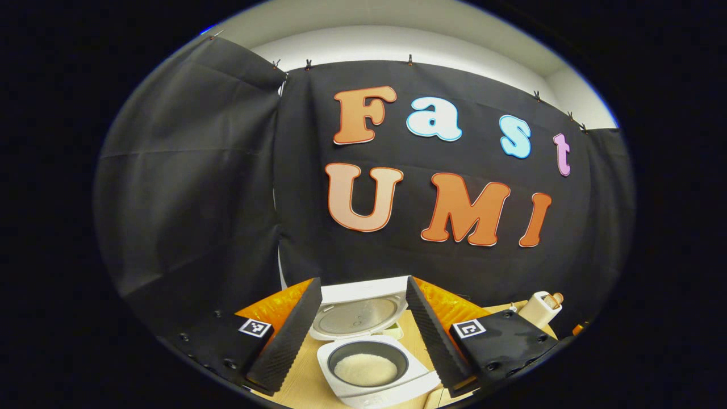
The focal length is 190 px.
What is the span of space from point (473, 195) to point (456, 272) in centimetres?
36.1

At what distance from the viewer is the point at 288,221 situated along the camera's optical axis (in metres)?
0.818

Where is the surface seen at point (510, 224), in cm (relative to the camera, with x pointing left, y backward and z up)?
(-58.2, -54.8, -8.3)

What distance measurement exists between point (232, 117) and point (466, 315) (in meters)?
0.852

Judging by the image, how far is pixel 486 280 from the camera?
0.598m

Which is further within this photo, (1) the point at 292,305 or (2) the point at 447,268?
(2) the point at 447,268

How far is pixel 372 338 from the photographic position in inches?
15.33

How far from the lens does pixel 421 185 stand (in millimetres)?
628

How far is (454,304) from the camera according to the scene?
97 millimetres

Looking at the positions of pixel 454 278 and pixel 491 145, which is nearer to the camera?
pixel 491 145

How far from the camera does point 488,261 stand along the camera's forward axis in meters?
0.590

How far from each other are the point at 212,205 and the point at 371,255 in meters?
0.657

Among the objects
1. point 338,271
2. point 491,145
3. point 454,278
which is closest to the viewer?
point 491,145

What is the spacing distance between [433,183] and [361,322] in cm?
54.9

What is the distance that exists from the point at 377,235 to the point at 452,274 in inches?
14.55

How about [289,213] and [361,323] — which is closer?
[361,323]

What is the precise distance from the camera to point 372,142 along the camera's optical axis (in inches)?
25.64

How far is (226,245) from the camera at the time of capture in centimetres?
53.2

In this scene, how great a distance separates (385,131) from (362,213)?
0.370 meters

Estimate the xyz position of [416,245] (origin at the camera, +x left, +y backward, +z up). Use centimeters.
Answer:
(-19.9, -66.5, -17.5)

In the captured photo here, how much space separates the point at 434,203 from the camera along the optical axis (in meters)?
0.625

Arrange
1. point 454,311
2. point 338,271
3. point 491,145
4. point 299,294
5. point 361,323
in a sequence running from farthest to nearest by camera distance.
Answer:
point 338,271
point 491,145
point 361,323
point 299,294
point 454,311

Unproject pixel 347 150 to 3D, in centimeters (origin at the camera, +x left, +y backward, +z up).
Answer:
(6.9, -68.7, 24.9)
